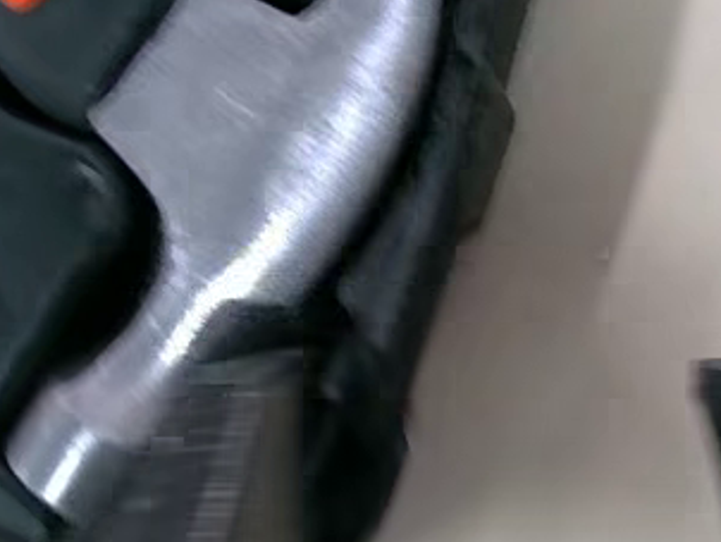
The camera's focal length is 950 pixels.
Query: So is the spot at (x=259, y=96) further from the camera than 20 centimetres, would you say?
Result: nope
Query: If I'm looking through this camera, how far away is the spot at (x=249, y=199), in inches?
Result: around 4 inches
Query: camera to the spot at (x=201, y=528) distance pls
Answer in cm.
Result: around 7 centimetres
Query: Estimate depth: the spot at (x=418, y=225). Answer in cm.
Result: around 11 centimetres
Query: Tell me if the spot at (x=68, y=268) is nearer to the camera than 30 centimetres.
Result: yep
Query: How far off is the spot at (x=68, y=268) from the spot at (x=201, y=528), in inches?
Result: around 2 inches
